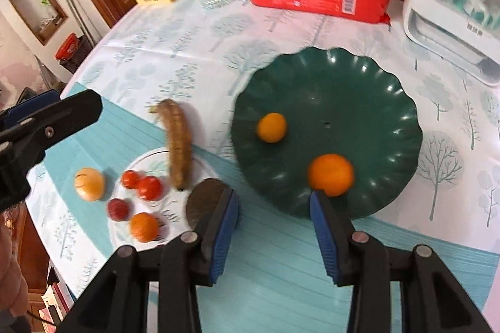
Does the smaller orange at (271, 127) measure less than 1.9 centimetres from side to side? no
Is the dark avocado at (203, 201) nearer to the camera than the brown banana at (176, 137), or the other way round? the dark avocado
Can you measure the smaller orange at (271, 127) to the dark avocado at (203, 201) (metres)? 0.112 metres
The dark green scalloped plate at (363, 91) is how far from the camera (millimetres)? 288 millimetres
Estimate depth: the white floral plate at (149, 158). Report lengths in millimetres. 293 millimetres
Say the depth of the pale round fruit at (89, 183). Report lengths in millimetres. 237 millimetres
